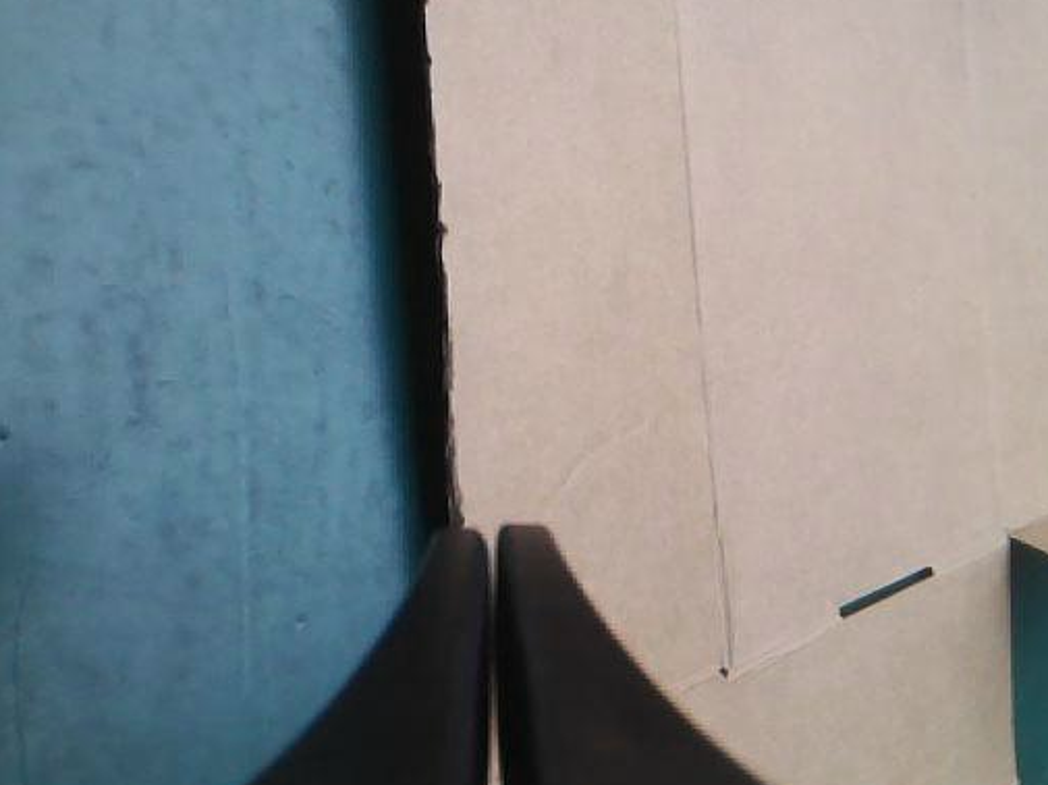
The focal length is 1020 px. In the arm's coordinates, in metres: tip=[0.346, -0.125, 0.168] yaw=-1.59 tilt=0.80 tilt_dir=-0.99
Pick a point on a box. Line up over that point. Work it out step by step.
Box: at (826, 260)
Spot straight below the gripper: (162, 532)
Error right in the image ~ 0.216 m
Error up in the image ~ 0.063 m
Image right, in the arm's axes = (cos(yaw), sin(yaw)) = (cos(-1.59), sin(-1.59)) = (-0.019, -1.000)
Image up, in the arm's axes = (-sin(yaw), cos(yaw)) = (1.000, -0.019)
Move = error right * image right + error up * image up = 0.216 * (-0.019, -1.000) + 0.063 * (1.000, -0.019) = (0.059, -0.217) m
Target = tip + move = (0.346, -0.125) + (0.059, -0.217) = (0.405, -0.342) m
Length of the move = sqrt(0.059**2 + (-0.217)**2) = 0.225 m
Lined up already (within 0.02 m)? 0.225 >= 0.02, so no
